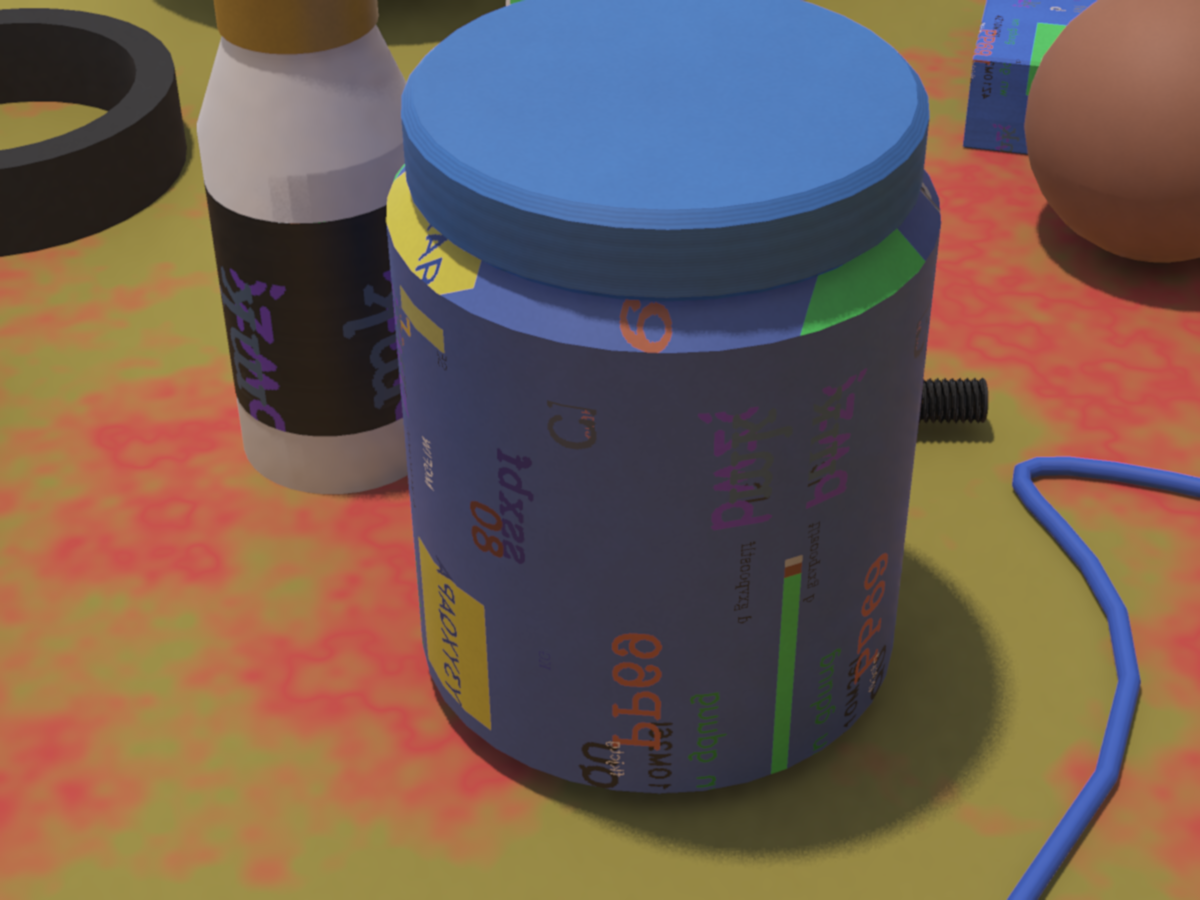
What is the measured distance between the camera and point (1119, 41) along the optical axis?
435 millimetres

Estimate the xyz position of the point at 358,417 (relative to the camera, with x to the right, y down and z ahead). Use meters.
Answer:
(-0.049, -0.007, 0.390)

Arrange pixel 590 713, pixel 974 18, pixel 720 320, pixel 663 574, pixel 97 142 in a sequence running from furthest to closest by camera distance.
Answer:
pixel 974 18, pixel 97 142, pixel 590 713, pixel 663 574, pixel 720 320

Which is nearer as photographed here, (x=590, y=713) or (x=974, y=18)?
(x=590, y=713)

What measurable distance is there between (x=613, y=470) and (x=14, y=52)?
1.056 feet

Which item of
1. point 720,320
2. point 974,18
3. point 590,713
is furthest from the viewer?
point 974,18

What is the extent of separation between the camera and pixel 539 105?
289 millimetres

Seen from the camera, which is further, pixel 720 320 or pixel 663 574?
pixel 663 574

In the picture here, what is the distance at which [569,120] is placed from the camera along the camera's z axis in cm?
28.5

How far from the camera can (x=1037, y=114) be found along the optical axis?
453 millimetres

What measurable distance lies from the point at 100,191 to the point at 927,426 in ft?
0.705

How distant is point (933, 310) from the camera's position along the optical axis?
456 mm

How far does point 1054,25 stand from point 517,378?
11.48 inches

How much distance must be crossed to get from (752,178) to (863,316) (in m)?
0.027

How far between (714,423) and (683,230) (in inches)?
1.22

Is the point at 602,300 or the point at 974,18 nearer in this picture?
the point at 602,300

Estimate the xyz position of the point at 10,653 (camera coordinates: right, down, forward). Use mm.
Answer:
(-111, 38, 363)

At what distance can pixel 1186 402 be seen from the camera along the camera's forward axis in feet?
1.394

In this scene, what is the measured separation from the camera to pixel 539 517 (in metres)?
0.295

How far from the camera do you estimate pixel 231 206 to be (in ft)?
1.199

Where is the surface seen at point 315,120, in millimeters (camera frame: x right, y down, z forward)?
(-52, -61, 353)

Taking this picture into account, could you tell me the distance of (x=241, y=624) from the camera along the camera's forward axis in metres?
0.369

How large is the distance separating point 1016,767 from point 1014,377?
0.121 metres
